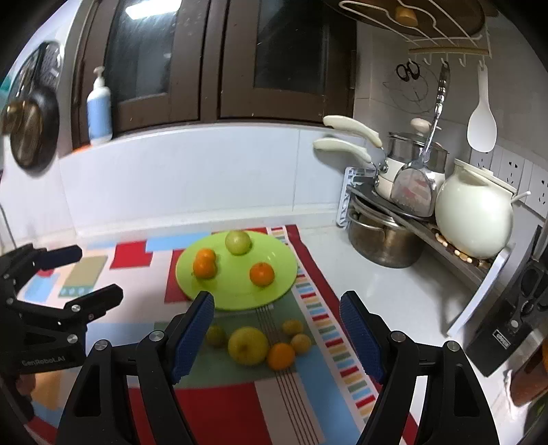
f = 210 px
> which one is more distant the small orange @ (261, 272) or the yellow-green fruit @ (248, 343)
The small orange.
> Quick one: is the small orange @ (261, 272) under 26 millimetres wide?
No.
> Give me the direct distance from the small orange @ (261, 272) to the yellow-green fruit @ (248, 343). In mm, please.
About 138 millimetres.
